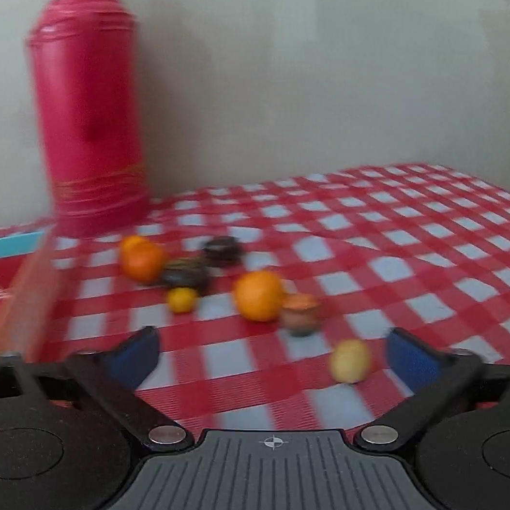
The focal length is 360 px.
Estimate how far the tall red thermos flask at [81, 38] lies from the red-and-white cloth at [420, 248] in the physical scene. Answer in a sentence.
distance from the red-and-white cloth at [420, 248] to the tall red thermos flask at [81, 38] is roughly 448 mm

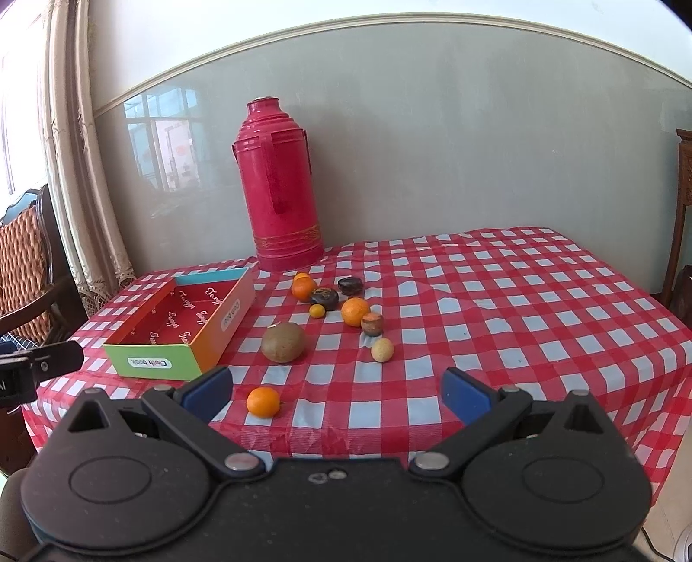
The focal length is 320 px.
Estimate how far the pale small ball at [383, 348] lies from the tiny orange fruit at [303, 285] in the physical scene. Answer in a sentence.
distance from the tiny orange fruit at [303, 285] to the pale small ball at [383, 348] is roughly 203 mm

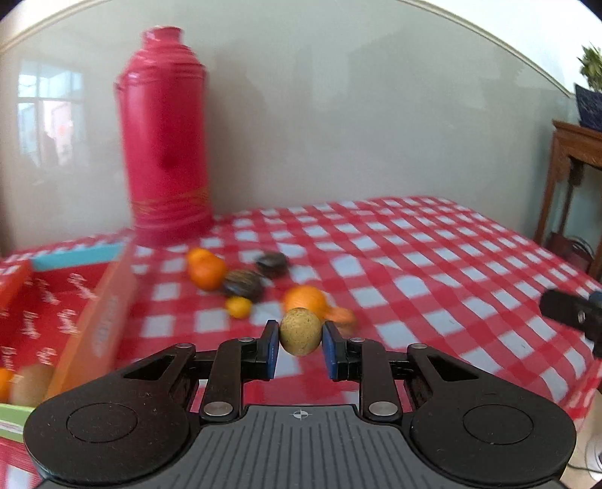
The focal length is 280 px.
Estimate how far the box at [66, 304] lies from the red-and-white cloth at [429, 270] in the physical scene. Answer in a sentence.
distance from the red-and-white cloth at [429, 270] to the box at [66, 304] is roughly 467 mm

